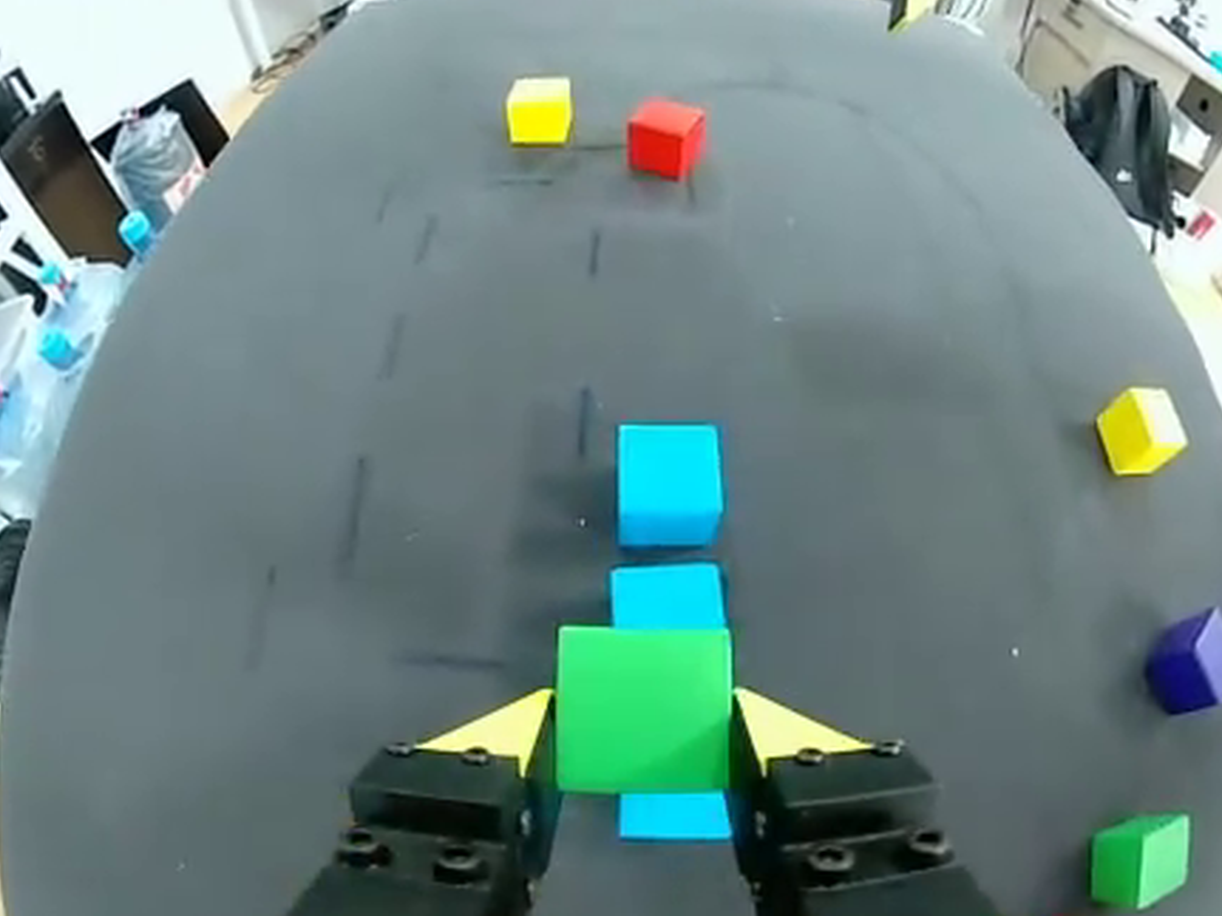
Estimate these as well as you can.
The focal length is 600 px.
The small blue cube at column 667, row 466 — how wide is it in reality in cm? Return JSON.
Answer:
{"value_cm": 3.0}
Camera-wise, the green cube at column 645, row 693 or the small blue cube at column 667, row 466, which is closer? Return JSON.
Answer:
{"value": "green cube"}
